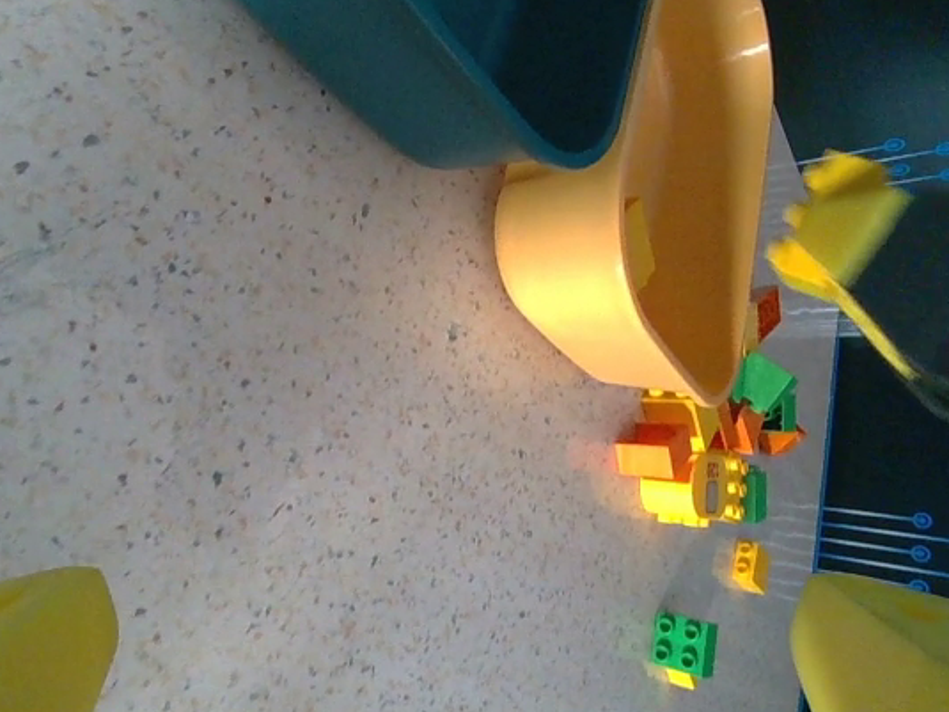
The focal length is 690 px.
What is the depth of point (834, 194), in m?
0.240
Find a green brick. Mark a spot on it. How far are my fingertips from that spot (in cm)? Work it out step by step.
Where the fingertips would meet: pixel (450, 606), depth: about 9.3 cm
Green brick: pixel (683, 643), depth: about 41.4 cm
Ahead = object depth - fingertip depth = 41.4 - 9.3 = 32.1 cm
Right of the fingertips: about 14.5 cm
Down from the fingertips: about 14.1 cm
Straight-line distance = sqrt(ahead^2 + right^2 + down^2) = sqrt(32.1^2 + 14.5^2 + 14.1^2) = 37.9 cm
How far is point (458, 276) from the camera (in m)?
0.285
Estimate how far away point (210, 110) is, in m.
0.200
